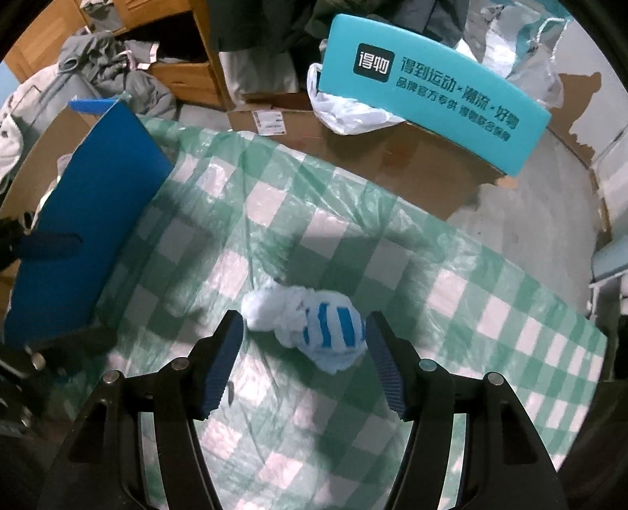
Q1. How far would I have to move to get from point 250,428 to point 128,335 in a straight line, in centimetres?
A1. 13.8

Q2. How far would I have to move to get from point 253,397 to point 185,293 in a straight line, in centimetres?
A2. 10.5

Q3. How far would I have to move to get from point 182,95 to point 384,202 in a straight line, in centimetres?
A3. 93.5

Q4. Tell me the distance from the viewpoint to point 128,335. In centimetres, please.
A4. 17.1

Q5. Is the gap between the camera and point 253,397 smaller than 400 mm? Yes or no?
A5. Yes

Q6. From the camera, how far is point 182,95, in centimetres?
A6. 70.0

